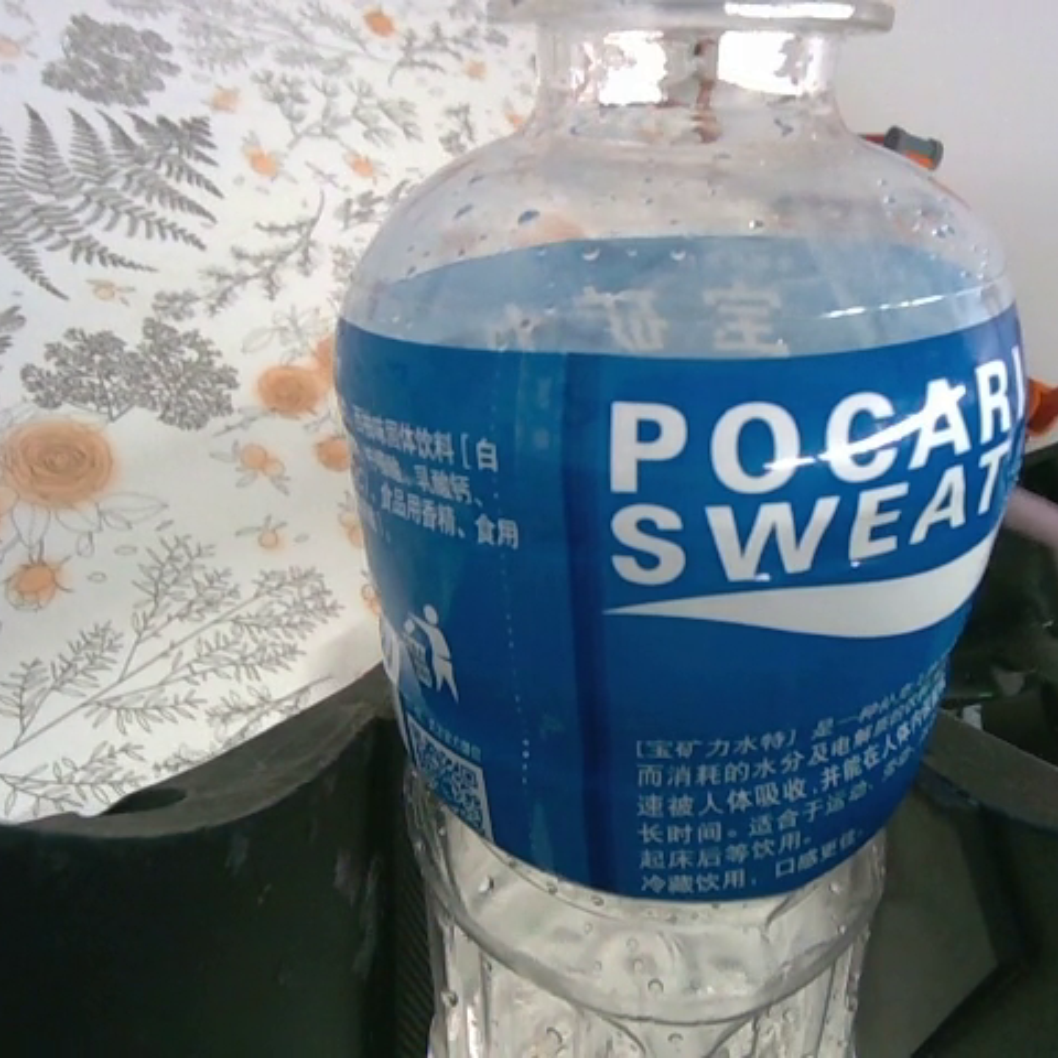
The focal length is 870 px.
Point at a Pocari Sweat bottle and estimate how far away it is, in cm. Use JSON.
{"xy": [684, 369], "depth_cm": 6.0}
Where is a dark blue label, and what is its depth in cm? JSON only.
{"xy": [677, 583], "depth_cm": 6.4}
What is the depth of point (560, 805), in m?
0.075
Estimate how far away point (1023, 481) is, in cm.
27.4
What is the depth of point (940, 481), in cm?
6.7
